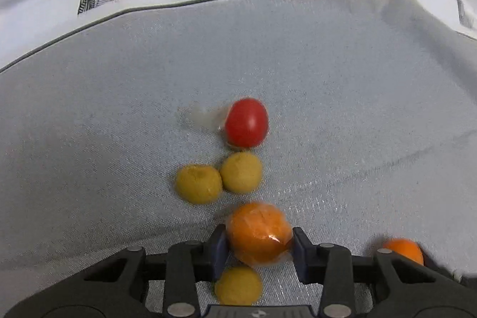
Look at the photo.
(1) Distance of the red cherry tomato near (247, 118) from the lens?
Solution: Its depth is about 165 millimetres.
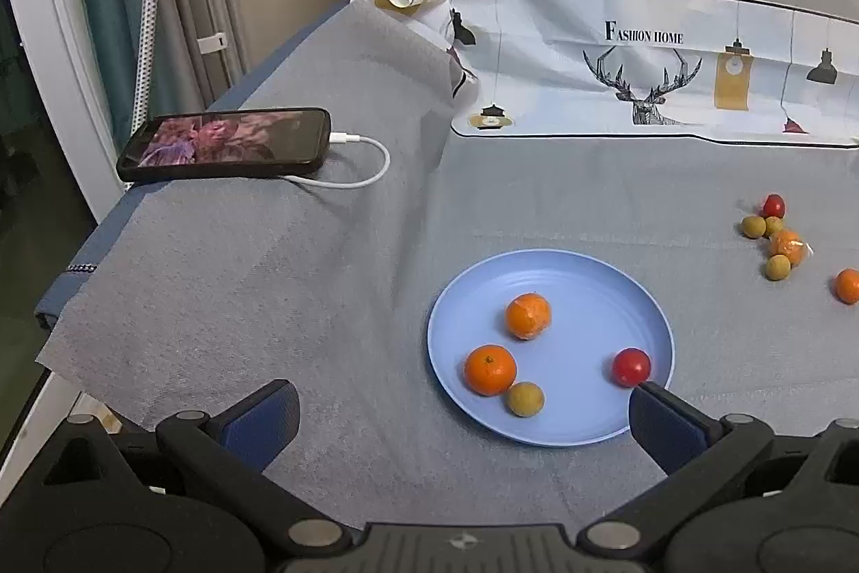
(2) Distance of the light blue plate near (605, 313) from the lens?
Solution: Its depth is about 432 millimetres.
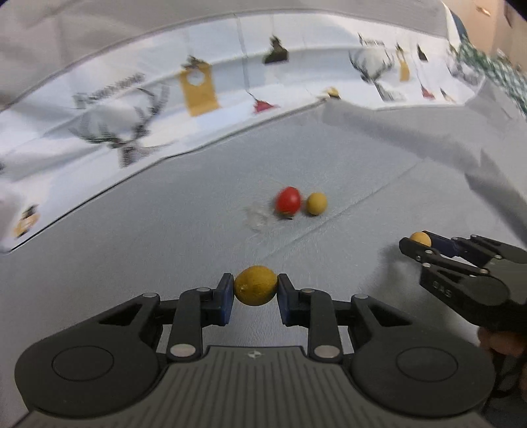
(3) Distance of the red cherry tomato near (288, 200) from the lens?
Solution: Its depth is about 272 millimetres.
